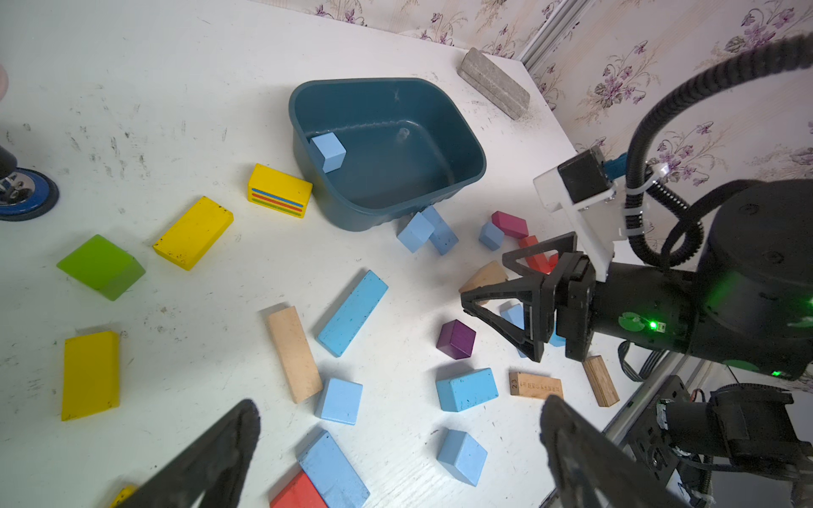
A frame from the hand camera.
**One statement says the cube at 100,265 is right of the image centre; another says it is left. Which should be accepted, the second or the first?**
The second

**To stop the cube at 100,265 from being pushed sideways into the blue brick at 343,327, which side of the cube at 100,265 should a stopper go on, left or right, as the camera sees it?**
Right

**In top-left-origin pixel coordinates, is the y of the blue brick at 343,327 minus the y of the blue block at 343,491 negative or positive?**
Negative

